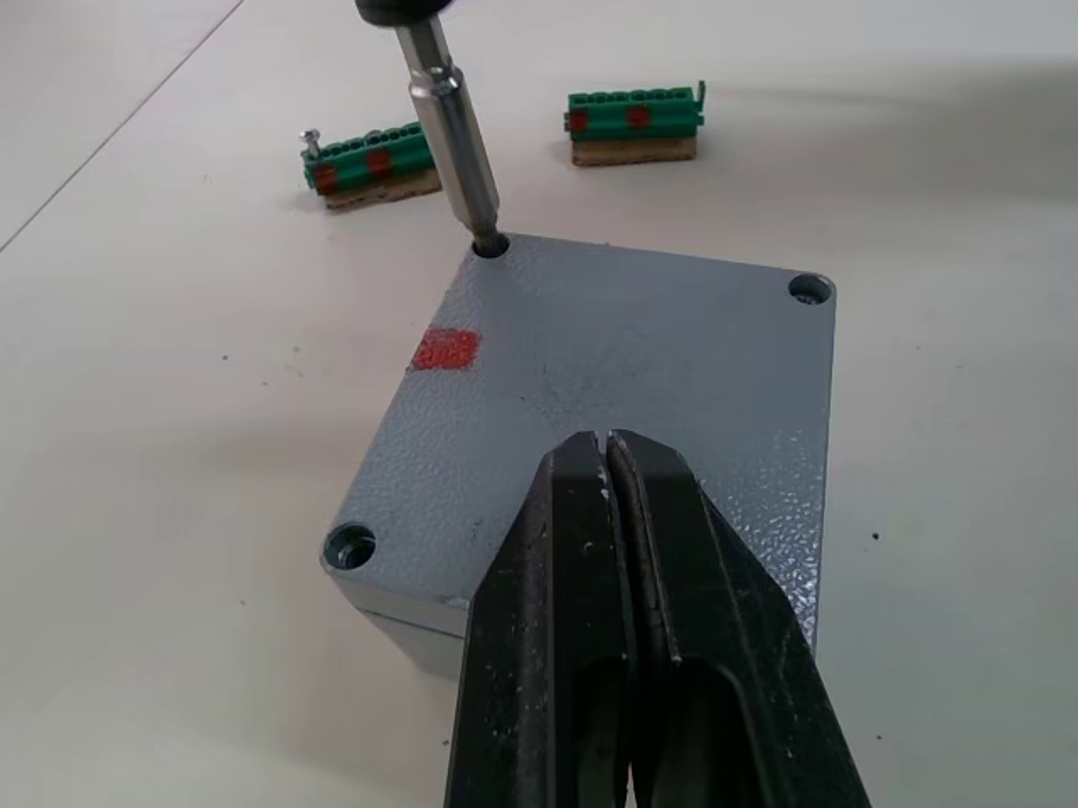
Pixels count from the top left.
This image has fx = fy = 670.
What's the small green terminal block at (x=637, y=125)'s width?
2.4cm
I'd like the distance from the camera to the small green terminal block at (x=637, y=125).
22.3cm
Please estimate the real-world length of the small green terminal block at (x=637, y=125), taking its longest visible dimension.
4.6cm
